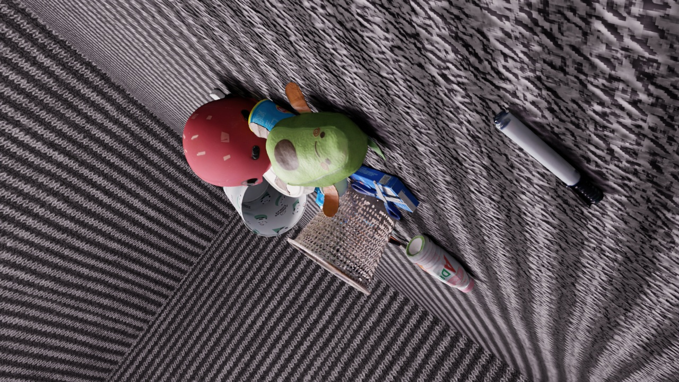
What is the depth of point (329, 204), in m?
1.447
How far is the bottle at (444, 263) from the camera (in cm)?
115.2
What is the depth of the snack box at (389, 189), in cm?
94.0
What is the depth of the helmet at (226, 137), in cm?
105.7
